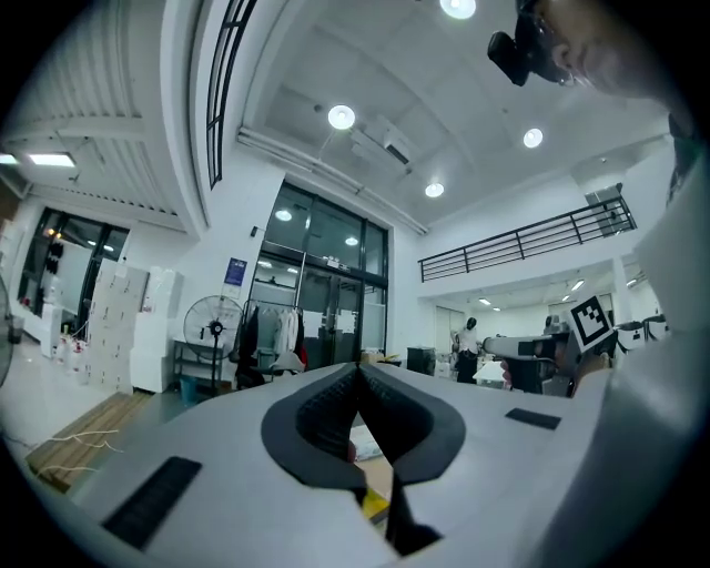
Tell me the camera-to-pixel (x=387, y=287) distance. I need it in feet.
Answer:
In this image, the depth of pixel (x=387, y=287) is roughly 15.3 feet.
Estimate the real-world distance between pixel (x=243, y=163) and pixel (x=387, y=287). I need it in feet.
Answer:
The segment joining pixel (x=243, y=163) and pixel (x=387, y=287) has a length of 14.9 feet.
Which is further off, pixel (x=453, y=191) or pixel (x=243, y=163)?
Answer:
Between pixel (x=453, y=191) and pixel (x=243, y=163), the object deeper in the scene is pixel (x=453, y=191).
